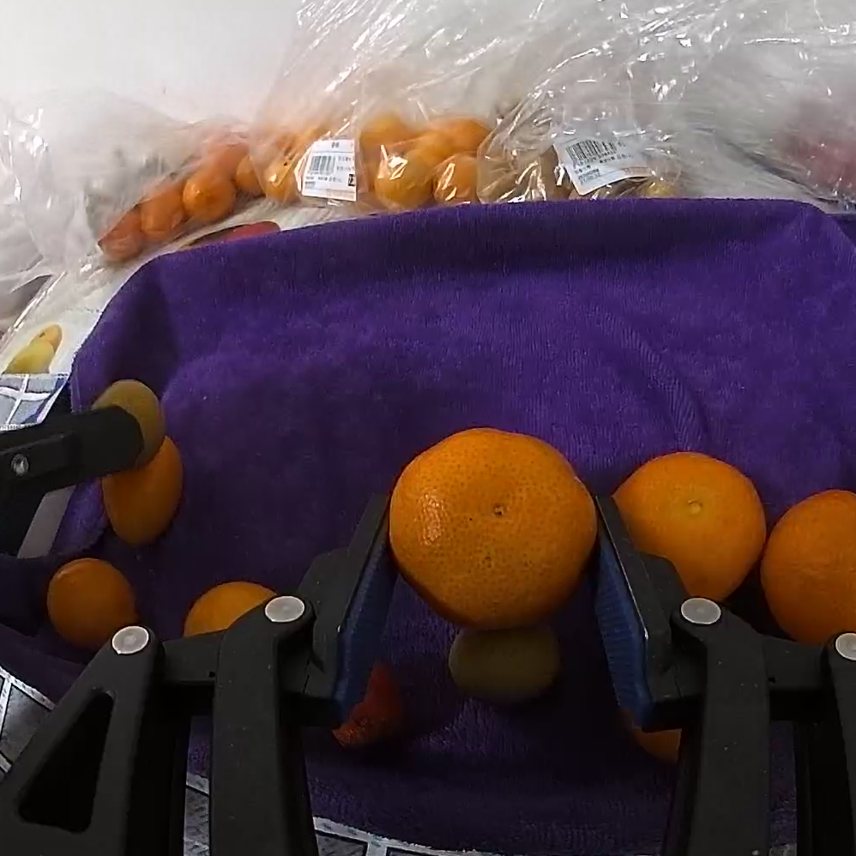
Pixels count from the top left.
What's the large orange at 490,517's width?
A: 8.7 cm
B: 4.0 cm
C: 41.9 cm
D: 19.1 cm
=> B: 4.0 cm
How far off is the large orange at 490,517 from whoever took this picture?
A: 19.5 cm
B: 39.5 cm
C: 9.7 cm
=> C: 9.7 cm
quick check: the purple towel at 747,335 or the small red tomato at 376,719 closer to cam?
A: the purple towel
B: the small red tomato
=> B: the small red tomato
dist the small red tomato at 376,719 to the purple towel at 747,335?
A: 11.4 cm
B: 26.5 cm
C: 17.3 cm
=> C: 17.3 cm
